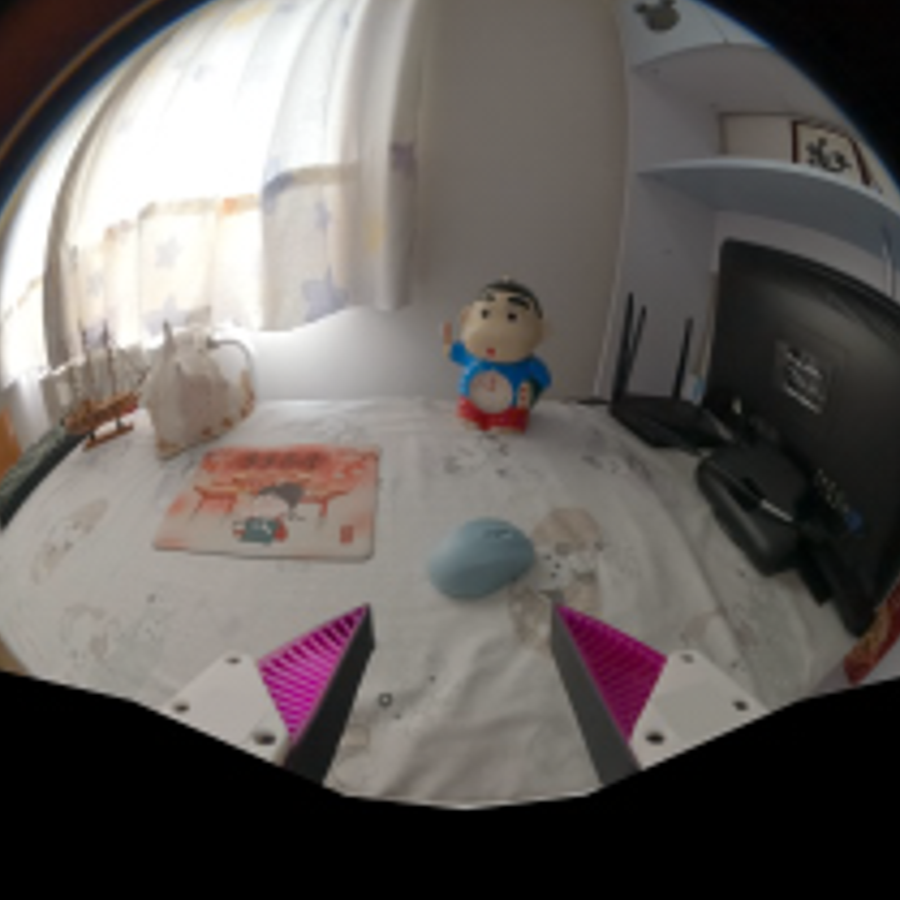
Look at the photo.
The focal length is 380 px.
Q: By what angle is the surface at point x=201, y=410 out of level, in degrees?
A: about 88 degrees
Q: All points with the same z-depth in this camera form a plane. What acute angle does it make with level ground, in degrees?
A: about 58 degrees
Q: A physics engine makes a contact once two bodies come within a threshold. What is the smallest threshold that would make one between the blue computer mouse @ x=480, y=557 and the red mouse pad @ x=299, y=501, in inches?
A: about 2.4 inches
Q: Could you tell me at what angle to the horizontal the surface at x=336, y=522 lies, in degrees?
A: about 1 degree
